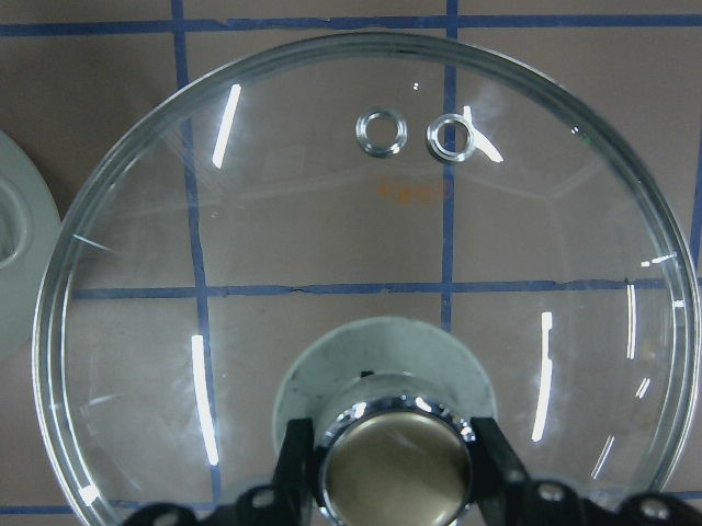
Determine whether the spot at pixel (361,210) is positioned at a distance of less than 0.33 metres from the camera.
Nope.
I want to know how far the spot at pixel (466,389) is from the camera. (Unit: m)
0.154
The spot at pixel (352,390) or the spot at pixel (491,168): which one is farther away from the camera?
spot at pixel (491,168)
